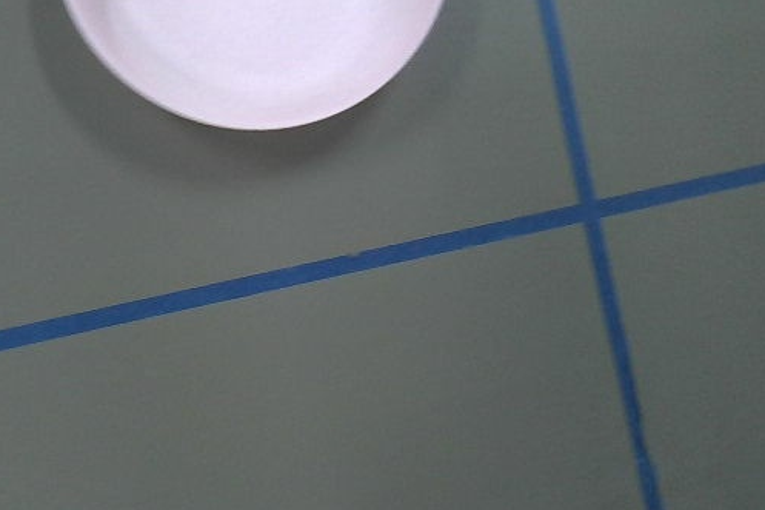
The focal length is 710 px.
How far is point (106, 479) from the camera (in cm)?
35.5
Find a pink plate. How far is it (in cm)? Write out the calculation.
Location: (243, 19)
Endpoints: (74, 20), (434, 20)
Apparent span = 434 − 74 = 360 px
Actual span ≈ 17.9 cm
Depth = focal length × actual span / apparent span = 710 × 17.9 / 360 = 35.3 cm
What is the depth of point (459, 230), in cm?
38.9
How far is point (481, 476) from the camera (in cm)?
38.1
